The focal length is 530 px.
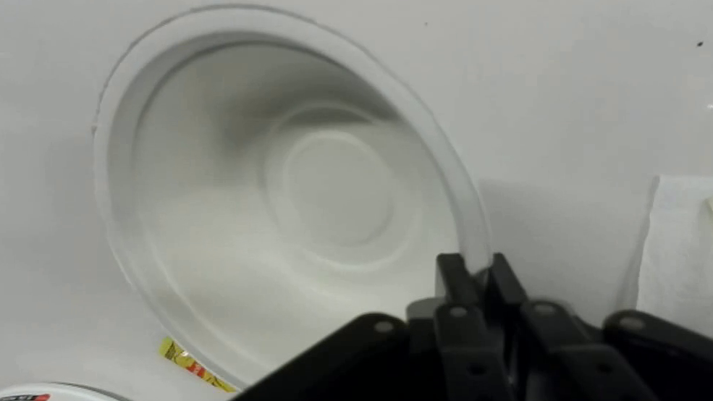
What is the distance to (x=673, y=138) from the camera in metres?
0.282

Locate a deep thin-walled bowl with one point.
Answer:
(294, 190)

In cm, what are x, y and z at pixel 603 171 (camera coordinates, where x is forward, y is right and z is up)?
(29.4, 13.9, 1.6)

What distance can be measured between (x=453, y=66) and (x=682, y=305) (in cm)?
19.8

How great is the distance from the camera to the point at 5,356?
422mm

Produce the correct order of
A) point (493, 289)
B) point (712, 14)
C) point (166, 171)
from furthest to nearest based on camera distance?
point (712, 14)
point (166, 171)
point (493, 289)

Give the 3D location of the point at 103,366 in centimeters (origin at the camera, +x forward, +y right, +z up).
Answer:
(40.9, -19.3, -12.7)

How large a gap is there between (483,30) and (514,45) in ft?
0.060

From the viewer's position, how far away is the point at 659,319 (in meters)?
0.119

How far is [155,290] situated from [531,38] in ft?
0.721

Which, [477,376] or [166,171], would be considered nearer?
[477,376]

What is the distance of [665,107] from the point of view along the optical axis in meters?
0.278

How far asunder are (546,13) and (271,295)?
0.197 m

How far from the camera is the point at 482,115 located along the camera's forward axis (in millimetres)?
296

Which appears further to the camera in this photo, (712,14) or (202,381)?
(202,381)

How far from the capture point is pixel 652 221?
0.980 feet

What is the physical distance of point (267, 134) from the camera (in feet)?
0.706

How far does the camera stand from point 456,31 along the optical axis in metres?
0.284
